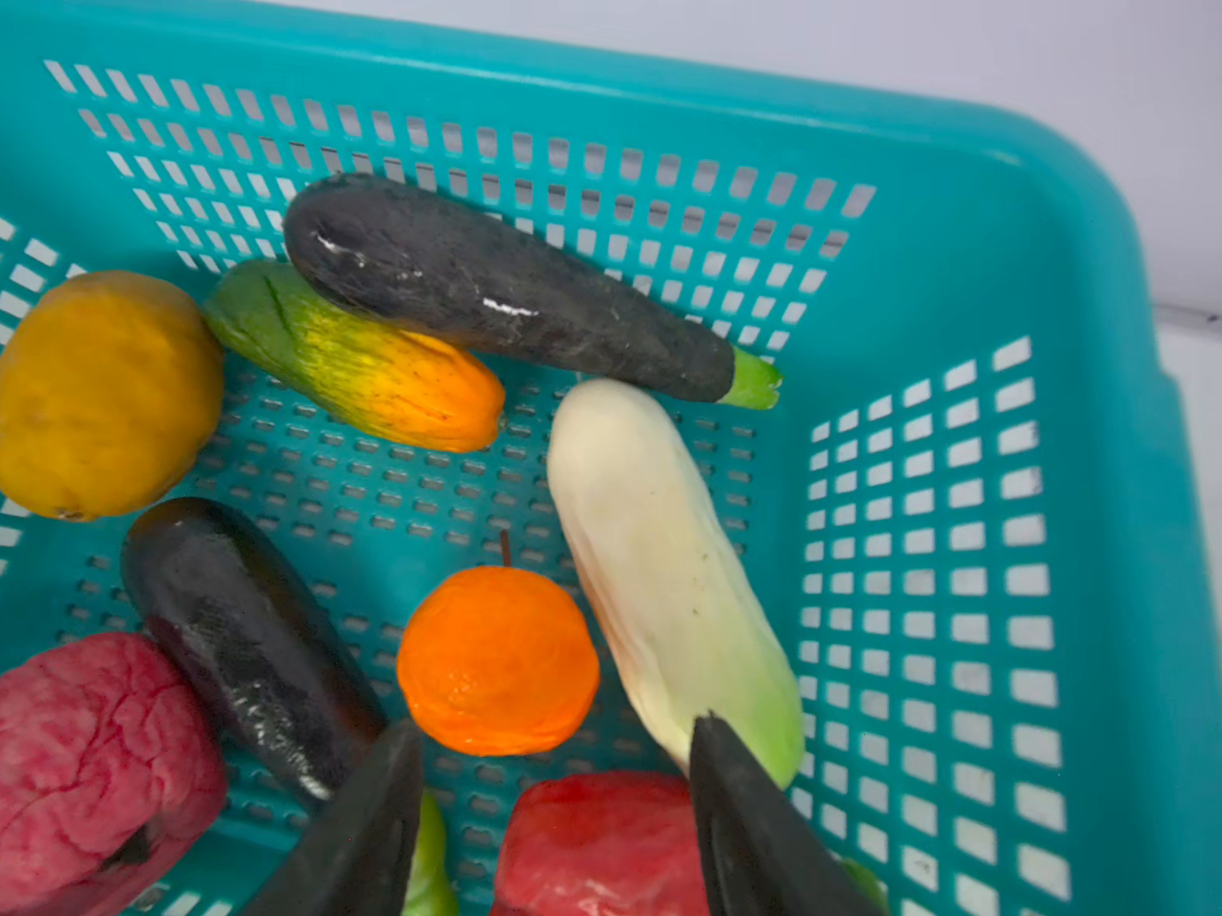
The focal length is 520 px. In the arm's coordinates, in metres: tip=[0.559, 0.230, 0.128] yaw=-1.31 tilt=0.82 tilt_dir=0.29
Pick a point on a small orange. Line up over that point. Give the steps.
Small orange: pixel (499, 665)
Where the gripper would land: (550, 713)
Gap right in the image ≈ -0.014 m
Gap up in the image ≈ 0.012 m
Image right, in the arm's axes = (cos(yaw), sin(yaw)) = (cos(-1.31), sin(-1.31)) = (0.258, -0.966)
Image up, in the arm's axes = (-sin(yaw), cos(yaw)) = (0.966, 0.258)
Move = gap right · image right + gap up · image up = -0.014 · (0.258, -0.966) + 0.012 · (0.966, 0.258) = (0.008, 0.017) m
Target = tip + move = (0.559, 0.230) + (0.008, 0.017) = (0.567, 0.247) m
Length of the move = √(0.008² + 0.017²) = 0.019 m
Lined up to begin with (within 0.02 m)? 0.019 < 0.02, so yes
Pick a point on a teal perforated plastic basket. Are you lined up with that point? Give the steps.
Teal perforated plastic basket: pixel (953, 497)
Where the gripper would land: (550, 713)
Gap right in the image ≈ 0.109 m
Gap up in the image ≈ 0.051 m
Image right, in the arm's axes = (cos(yaw), sin(yaw)) = (cos(-1.31), sin(-1.31)) = (0.258, -0.966)
Image up, in the arm's axes = (-sin(yaw), cos(yaw)) = (0.966, 0.258)
Move = gap right · image right + gap up · image up = 0.109 · (0.258, -0.966) + 0.051 · (0.966, 0.258) = (0.077, -0.092) m
Target = tip + move = (0.559, 0.230) + (0.077, -0.092) = (0.636, 0.138) m
Length of the move = √(0.077² + (-0.092)²) = 0.120 m
Lined up (within 0.02 m)? 0.120 ≥ 0.02, so no
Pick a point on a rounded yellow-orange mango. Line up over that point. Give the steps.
Rounded yellow-orange mango: pixel (107, 372)
Where the gripper would land: (550, 713)
Gap right in the image ≈ -0.142 m
Gap up in the image ≈ 0.095 m
Image right, in the arm's axes = (cos(yaw), sin(yaw)) = (cos(-1.31), sin(-1.31)) = (0.258, -0.966)
Image up, in the arm's axes = (-sin(yaw), cos(yaw)) = (0.966, 0.258)
Move = gap right · image right + gap up · image up = -0.142 · (0.258, -0.966) + 0.095 · (0.966, 0.258) = (0.055, 0.162) m
Target = tip + move = (0.559, 0.230) + (0.055, 0.162) = (0.614, 0.392) m
Length of the move = √(0.055² + 0.162²) = 0.171 m
Lined up to begin with (within 0.02 m)? 0.171 ≥ 0.02, so no
